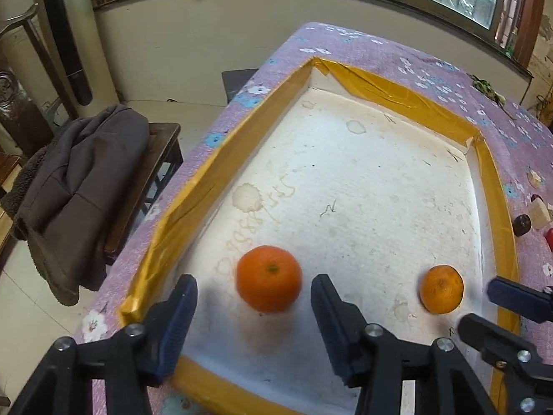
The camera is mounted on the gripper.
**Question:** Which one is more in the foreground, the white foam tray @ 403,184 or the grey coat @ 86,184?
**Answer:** The white foam tray

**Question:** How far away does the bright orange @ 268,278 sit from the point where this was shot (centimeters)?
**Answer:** 11.9 centimeters

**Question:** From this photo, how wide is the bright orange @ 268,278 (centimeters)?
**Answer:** 3.5 centimeters

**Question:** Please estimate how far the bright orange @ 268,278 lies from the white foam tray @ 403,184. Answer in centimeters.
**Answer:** 15.6 centimeters

